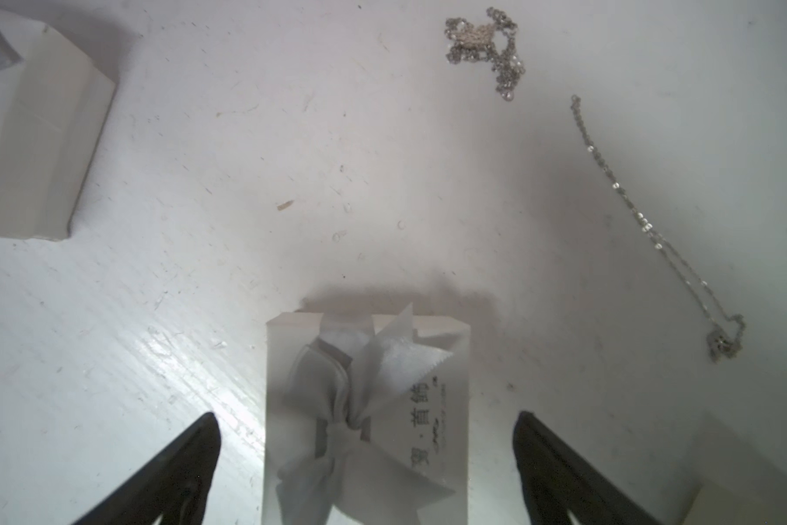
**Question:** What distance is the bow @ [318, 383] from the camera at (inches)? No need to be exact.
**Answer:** 4 inches

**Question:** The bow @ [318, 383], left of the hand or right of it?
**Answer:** Left

